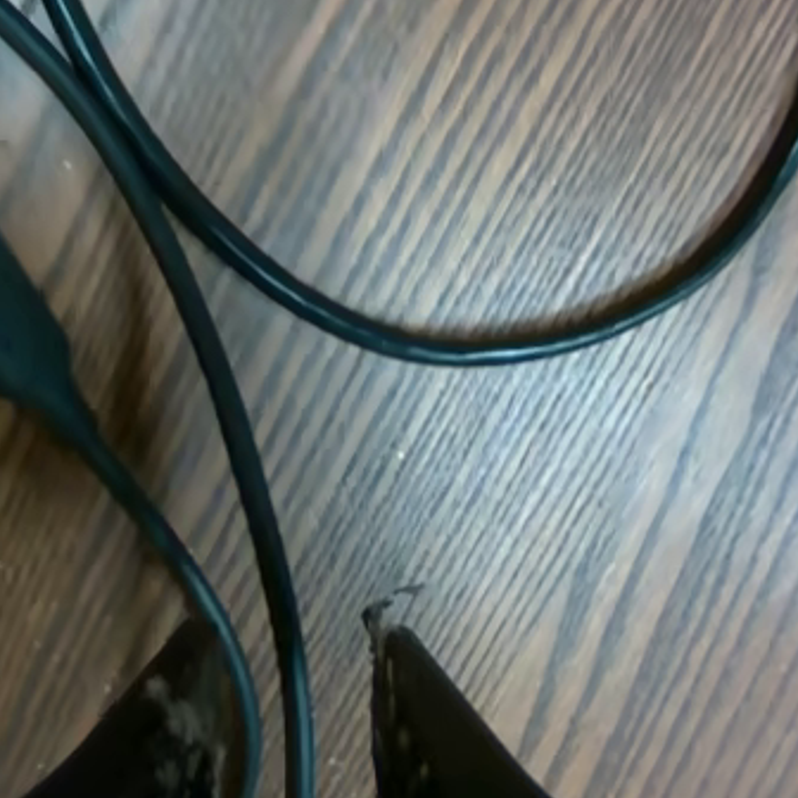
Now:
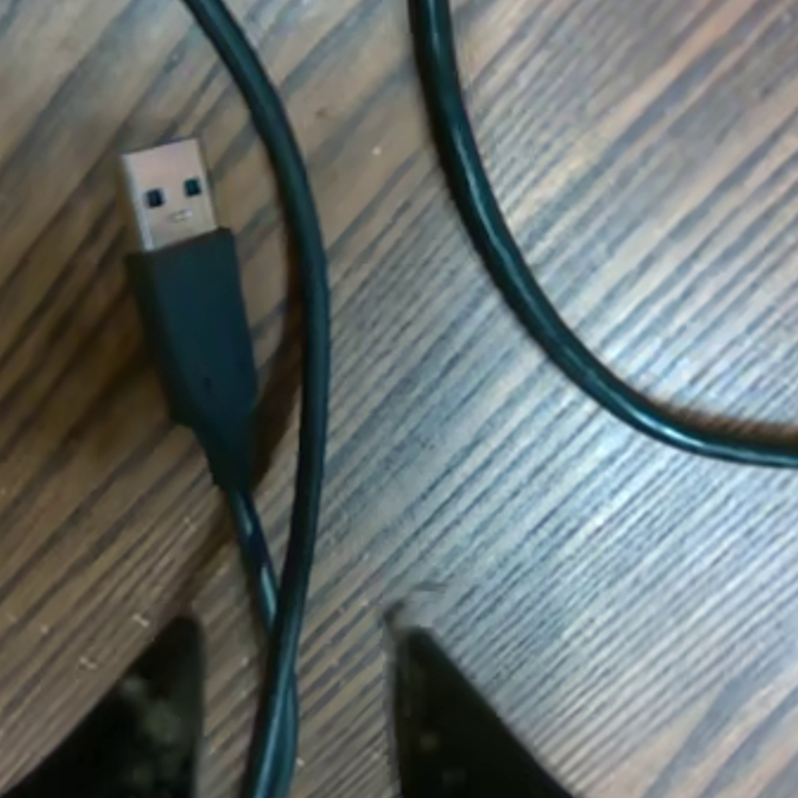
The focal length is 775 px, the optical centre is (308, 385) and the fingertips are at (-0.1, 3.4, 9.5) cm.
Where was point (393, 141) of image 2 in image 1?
[79, 154]
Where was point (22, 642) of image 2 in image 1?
out of view
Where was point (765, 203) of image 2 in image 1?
[447, 124]
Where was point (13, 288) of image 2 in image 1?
out of view
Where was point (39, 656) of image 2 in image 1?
out of view
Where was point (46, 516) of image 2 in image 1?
out of view
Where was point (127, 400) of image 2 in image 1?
out of view
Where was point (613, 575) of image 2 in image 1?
[433, 502]
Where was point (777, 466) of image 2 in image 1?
[546, 357]
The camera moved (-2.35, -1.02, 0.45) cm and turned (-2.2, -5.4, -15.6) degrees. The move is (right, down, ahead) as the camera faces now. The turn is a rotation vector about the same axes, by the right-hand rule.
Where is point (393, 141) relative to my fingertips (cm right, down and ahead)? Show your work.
Same point in image 1: (79, 154)
Lens distortion: small
With the camera's turn undone = (79, 154) rotated by (2.2, 5.4, 15.6) degrees = (227, 83)
Parallax in x = 227 − 393 = -166 px
Pixels from centre = 227 − 308 = -81 px
Depth = (focal length × move right − pixels from centre × move ahead) ÷ parallax = (775 × (-2.35) − (-81) × 0.45) ÷ (-166) = (-1821.25 − (-36.45)) ÷ (-166) = -1784.8 ÷ (-166) = 10.8 cm
Right of the camera = (x − centre x) × depth ÷ focal length = (393 − 308) × 10.8 ÷ 775 = 1.2 cm
Down from the camera = (y − centre y) × depth ÷ focal length = (141 − 385) × 10.8 ÷ 775 = -3.4 cm
From the fingertips = (right, down, depth) − fingertips = (1.2, -3.4, 10.8) − (-0.1, 3.4, 9.5) = (1.3, -6.8, 1.3) cm
Would the fingertips close on that exact spot? no
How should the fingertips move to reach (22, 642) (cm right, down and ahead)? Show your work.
Same point in image 1: out of view, so can't triangulate
Estimated depth ≈ 13.1 cm
Right of the camera = (x − centre x) × depth ÷ focal length = (22 − 308) × 13.1 ÷ 775 = -4.8 cm
Down from the camera = (y − centre y) × depth ÷ focal length = (642 − 385) × 13.1 ÷ 775 = 4.3 cm
From the fingertips = (right, down, depth) − fingertips = (-4.8, 4.3, 13.1) − (-0.1, 3.4, 9.5) = (-4.7, 0.9, 3.6) cm
Would the fingertips close on that exact spot? no
